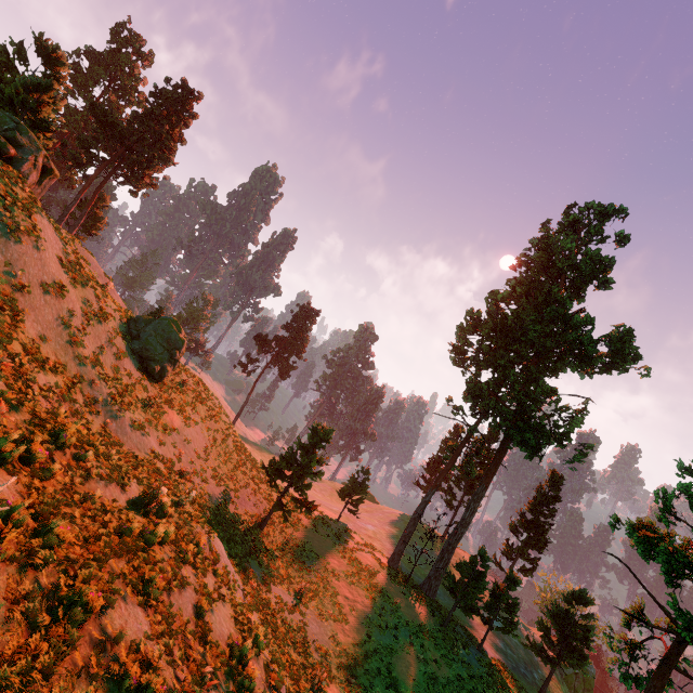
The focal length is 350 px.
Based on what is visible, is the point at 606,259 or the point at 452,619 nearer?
the point at 452,619

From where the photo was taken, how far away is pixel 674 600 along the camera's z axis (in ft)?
42.0

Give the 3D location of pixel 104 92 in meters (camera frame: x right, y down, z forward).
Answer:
(-33.83, -35.50, 48.44)

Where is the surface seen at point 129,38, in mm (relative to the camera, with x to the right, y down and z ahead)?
(-30349, -43064, 48438)

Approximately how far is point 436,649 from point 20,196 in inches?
1281

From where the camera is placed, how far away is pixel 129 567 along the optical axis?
6.97 m

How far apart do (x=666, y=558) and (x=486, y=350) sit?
19577 millimetres

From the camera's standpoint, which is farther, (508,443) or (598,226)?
(598,226)

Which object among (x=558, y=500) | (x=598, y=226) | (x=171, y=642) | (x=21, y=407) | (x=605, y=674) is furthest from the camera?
(x=605, y=674)

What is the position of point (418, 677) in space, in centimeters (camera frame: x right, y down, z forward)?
(409, 1880, 1969)

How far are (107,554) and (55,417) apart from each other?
223 inches

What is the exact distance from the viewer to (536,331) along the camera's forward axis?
27.0 meters

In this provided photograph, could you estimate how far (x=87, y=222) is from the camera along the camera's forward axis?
42.2m

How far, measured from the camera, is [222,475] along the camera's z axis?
2489 cm

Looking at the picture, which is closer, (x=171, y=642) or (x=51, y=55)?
(x=171, y=642)

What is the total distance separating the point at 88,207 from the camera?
39.2 m

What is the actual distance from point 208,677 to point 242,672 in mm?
1937

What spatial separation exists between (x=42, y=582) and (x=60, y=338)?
12.1 metres

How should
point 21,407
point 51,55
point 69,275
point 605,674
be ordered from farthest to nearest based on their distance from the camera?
1. point 605,674
2. point 51,55
3. point 69,275
4. point 21,407

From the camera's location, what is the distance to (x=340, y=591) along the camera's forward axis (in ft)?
75.9

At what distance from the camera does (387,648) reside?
20469 millimetres

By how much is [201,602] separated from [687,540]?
70.8ft

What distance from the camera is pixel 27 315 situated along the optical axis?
1250 centimetres
